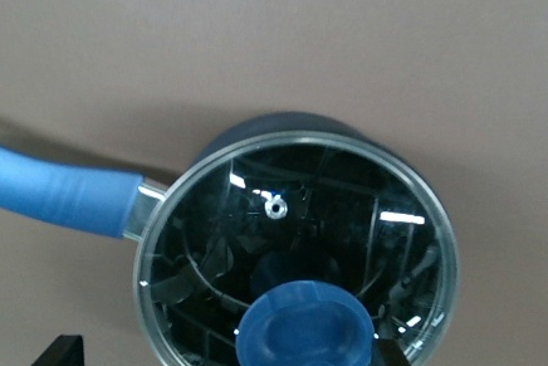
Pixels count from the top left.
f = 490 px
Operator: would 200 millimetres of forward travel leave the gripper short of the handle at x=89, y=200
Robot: Nope
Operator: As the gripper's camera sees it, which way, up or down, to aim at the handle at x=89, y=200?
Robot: Up
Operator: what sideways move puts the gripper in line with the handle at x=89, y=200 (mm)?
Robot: 79 millimetres left
